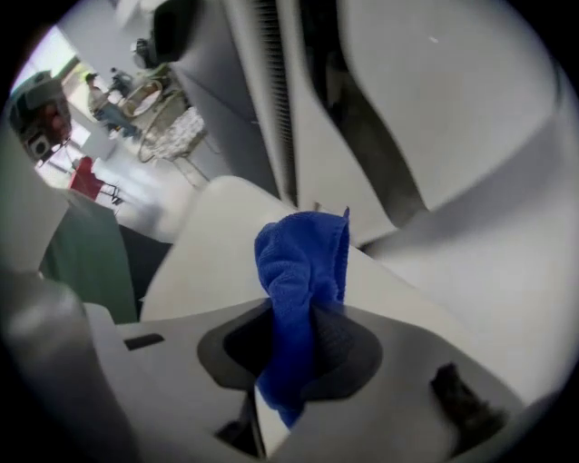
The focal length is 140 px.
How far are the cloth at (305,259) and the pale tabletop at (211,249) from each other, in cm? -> 10.3 centimetres
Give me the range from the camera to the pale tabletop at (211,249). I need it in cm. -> 13.8 centimetres
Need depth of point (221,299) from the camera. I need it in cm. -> 13.2 centimetres
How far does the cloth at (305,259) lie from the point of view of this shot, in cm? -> 10.3 centimetres
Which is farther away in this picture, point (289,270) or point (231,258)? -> point (231,258)
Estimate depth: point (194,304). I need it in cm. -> 13.1 centimetres
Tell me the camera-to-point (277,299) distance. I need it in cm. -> 9.4 centimetres
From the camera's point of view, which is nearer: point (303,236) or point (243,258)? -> point (303,236)
